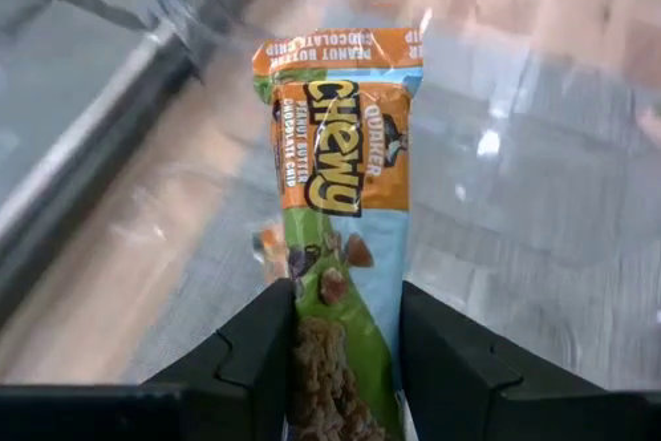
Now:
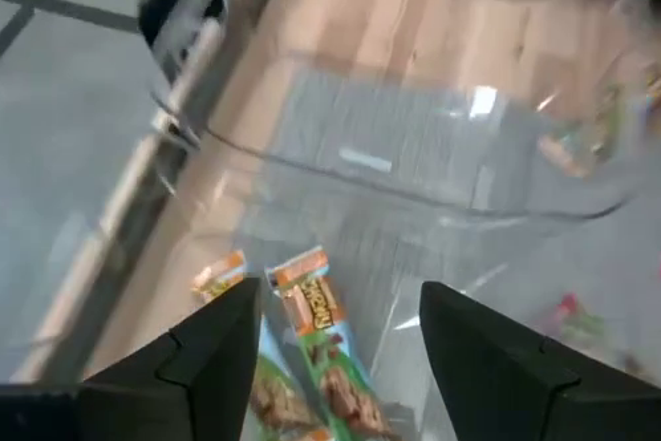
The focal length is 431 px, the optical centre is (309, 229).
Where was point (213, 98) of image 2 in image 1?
[224, 26]
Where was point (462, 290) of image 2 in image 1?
[544, 289]
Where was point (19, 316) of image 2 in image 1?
out of view
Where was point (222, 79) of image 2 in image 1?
[239, 7]
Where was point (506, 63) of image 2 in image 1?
[590, 26]
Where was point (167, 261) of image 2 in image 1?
[136, 210]
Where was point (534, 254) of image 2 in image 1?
[641, 251]
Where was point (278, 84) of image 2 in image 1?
[308, 20]
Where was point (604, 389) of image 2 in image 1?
on the gripper
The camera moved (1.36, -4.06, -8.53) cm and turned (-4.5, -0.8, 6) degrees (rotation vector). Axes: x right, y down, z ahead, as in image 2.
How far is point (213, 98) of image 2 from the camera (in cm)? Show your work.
Same point in image 1: (224, 26)
Lens distortion: small
Corrected for the turn = (224, 26) rotated by (4.5, 0.8, -6) degrees = (204, -6)
Shift in y = -6 - 98 = -104 px
Pixels from centre = -6 - 229 = -235 px
Depth = (focal length * move down - pixels from centre * move ahead) / shift = (431 * (-4.06) - (-235) * (-8.53)) / (-104) = (-1749.86 - 2004.55) / (-104) = -3754.41 / (-104) = 36.1 cm
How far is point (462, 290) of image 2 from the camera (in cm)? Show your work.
Same point in image 1: (544, 289)
Lens distortion: small
Corrected for the turn = (544, 289) rotated by (4.5, 0.8, -6) degrees = (554, 230)
Shift in x = 554 - 462 = 92 px
Pixels from centre = 554 - 309 = 245 px
Depth = (focal length * move right - pixels from centre * move ahead) / shift = (431 * 1.36 - 245 * (-8.53)) / 92 = (586.16 - (-2089.85)) / 92 = 2676.01 / 92 = 29.1 cm
